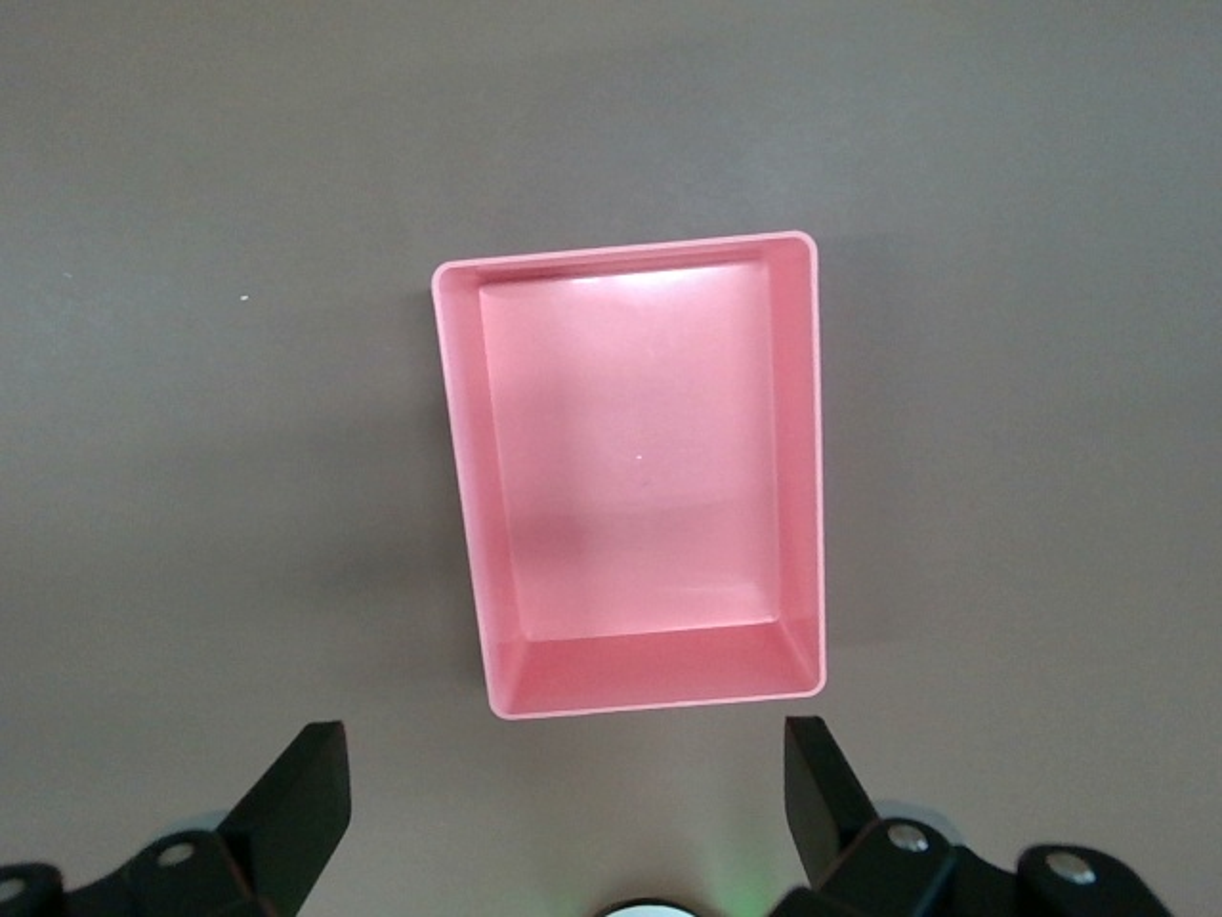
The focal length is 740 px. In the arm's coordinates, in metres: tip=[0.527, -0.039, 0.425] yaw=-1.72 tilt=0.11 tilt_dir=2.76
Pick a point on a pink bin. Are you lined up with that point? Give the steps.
Pink bin: pixel (652, 679)
Going straight down, the gripper lands at: (609, 418)
Offset right in the picture ≈ 0.031 m
Offset up in the picture ≈ -0.188 m
Picture right, in the arm's axes = (cos(yaw), sin(yaw)) = (cos(-1.72), sin(-1.72)) = (-0.149, -0.989)
Picture up, in the arm's axes = (-sin(yaw), cos(yaw)) = (0.989, -0.149)
Move = offset right × picture right + offset up × picture up = 0.031 × (-0.149, -0.989) + (-0.188) × (0.989, -0.149) = (-0.191, -0.003) m
Goal = tip + move = (0.527, -0.039) + (-0.191, -0.003) = (0.336, -0.042) m
Distance to move = √((-0.191)² + (-0.003)²) = 0.191 m
Lined up (within 0.02 m)? 0.191 ≥ 0.02, so no
